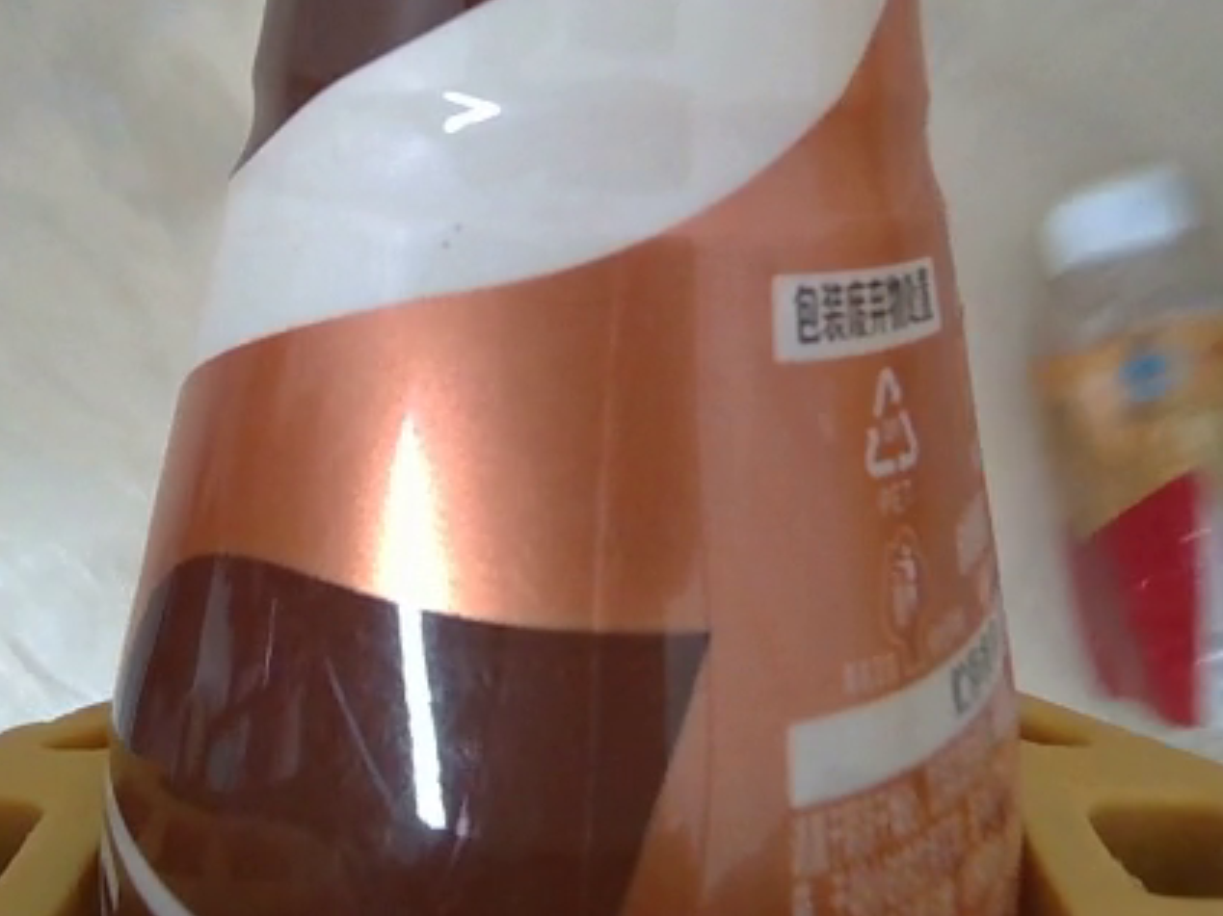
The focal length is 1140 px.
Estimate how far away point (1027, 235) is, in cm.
31.2
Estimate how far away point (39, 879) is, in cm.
6.2
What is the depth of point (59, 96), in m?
0.32
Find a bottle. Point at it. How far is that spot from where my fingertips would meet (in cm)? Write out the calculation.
Where the fingertips would meet: pixel (565, 735), depth ≈ 9.4 cm
Bottle: pixel (568, 692), depth ≈ 5.1 cm
Ahead = object depth - fingertip depth = 5.1 - 9.4 = -4.3 cm
Right of the fingertips ≈ 0.0 cm
Down from the fingertips ≈ -1.7 cm
Distance = √(ahead² + right² + down²) = √((-4.3)² + 0.0² + (-1.7)²) = 4.6 cm
